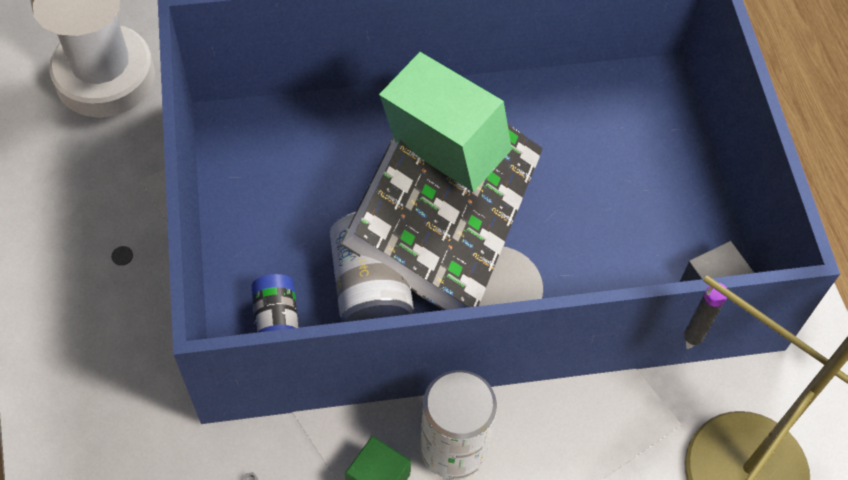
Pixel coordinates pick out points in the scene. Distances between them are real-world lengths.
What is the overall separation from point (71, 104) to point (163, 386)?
1.176 ft

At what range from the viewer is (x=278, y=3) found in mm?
1228

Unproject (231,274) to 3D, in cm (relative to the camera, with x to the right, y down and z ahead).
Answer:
(-20.3, 3.6, 124.6)

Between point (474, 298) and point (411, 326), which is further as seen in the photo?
point (474, 298)

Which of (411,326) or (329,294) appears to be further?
(329,294)

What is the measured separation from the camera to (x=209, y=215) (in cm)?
128.0

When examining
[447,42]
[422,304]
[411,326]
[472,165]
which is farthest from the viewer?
[447,42]

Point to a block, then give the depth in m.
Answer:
(447,121), 1.119 m

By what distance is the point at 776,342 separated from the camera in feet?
3.93

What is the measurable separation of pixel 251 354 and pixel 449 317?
0.18m

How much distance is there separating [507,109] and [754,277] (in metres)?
0.40

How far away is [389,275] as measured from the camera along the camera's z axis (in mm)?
1171

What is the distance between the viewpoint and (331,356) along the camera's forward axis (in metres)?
1.07

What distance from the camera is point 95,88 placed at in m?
1.32

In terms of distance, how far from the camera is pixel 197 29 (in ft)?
4.08

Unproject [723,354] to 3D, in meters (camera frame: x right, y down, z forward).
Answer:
(0.305, 0.117, 1.206)

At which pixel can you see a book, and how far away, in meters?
(440, 221), 1.195 meters

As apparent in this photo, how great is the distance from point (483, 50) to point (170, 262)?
18.60 inches

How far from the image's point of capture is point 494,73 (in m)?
1.38
